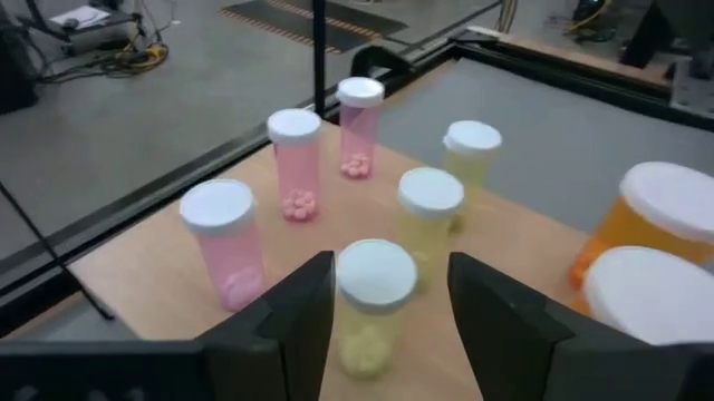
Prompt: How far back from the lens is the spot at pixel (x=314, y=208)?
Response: 0.6 feet.

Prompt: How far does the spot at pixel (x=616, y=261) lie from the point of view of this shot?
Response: 0.3 feet.

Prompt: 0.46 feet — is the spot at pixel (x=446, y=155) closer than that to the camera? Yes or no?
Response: No.

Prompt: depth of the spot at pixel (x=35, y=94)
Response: 6.1 feet.

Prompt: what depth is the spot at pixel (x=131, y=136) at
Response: 5.7 feet.

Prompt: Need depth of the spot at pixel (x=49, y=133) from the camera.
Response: 5.6 feet.

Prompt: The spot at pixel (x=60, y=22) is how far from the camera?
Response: 7.7 feet.

